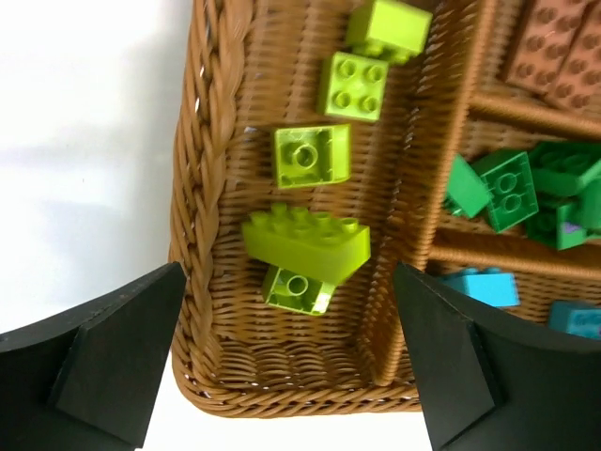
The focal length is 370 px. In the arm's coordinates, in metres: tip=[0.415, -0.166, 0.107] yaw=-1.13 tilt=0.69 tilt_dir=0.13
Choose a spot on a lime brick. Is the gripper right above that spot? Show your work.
Lime brick: at (353, 80)
Going straight down, the gripper lands at: (265, 237)
Error right in the image: about 0.050 m
Error up in the image: about 0.084 m
Image right, in the arm's axes = (cos(yaw), sin(yaw)) = (cos(-1.13), sin(-1.13)) = (0.427, -0.904)
Image up, in the arm's axes = (-sin(yaw), cos(yaw)) = (0.904, 0.427)
Move = error right * image right + error up * image up = 0.050 * (0.427, -0.904) + 0.084 * (0.904, 0.427) = (0.097, -0.009) m
Goal = tip + move = (0.415, -0.166) + (0.097, -0.009) = (0.512, -0.175) m
Length of the move = sqrt(0.097^2 + (-0.009)^2) = 0.097 m
Lined up (within 0.02 m)? 0.097 >= 0.02, so no
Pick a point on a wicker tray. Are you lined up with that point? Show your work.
Wicker tray: at (251, 359)
Going straight down, the gripper lands at: (265, 237)
Error right in the image: about -0.010 m
Error up in the image: about -0.083 m
Image right, in the arm's axes = (cos(yaw), sin(yaw)) = (cos(-1.13), sin(-1.13)) = (0.427, -0.904)
Image up, in the arm's axes = (-sin(yaw), cos(yaw)) = (0.904, 0.427)
Move = error right * image right + error up * image up = -0.010 * (0.427, -0.904) + (-0.083) * (0.904, 0.427) = (-0.079, -0.026) m
Goal = tip + move = (0.415, -0.166) + (-0.079, -0.026) = (0.336, -0.192) m
Length of the move = sqrt((-0.079)^2 + (-0.026)^2) = 0.083 m
Lined up (within 0.02 m)? 0.083 >= 0.02, so no
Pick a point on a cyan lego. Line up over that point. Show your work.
Cyan lego: at (491, 287)
Going straight down, the gripper lands at: (265, 237)
Error right in the image: about 0.128 m
Error up in the image: about -0.032 m
Image right, in the arm's axes = (cos(yaw), sin(yaw)) = (cos(-1.13), sin(-1.13)) = (0.427, -0.904)
Image up, in the arm's axes = (-sin(yaw), cos(yaw)) = (0.904, 0.427)
Move = error right * image right + error up * image up = 0.128 * (0.427, -0.904) + (-0.032) * (0.904, 0.427) = (0.026, -0.129) m
Goal = tip + move = (0.415, -0.166) + (0.026, -0.129) = (0.441, -0.295) m
Length of the move = sqrt(0.026^2 + (-0.129)^2) = 0.132 m
Lined up before moving (within 0.02 m)? 0.132 >= 0.02, so no
